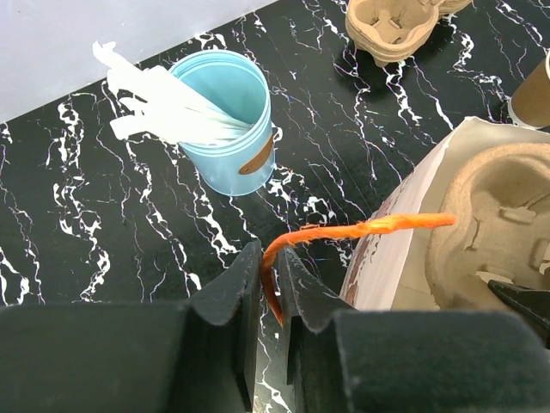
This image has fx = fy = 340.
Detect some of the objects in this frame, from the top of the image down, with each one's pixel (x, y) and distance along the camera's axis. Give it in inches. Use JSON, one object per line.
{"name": "light blue cup", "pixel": [231, 81], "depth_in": 14.4}
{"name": "brown paper cup", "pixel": [529, 105], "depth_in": 16.9}

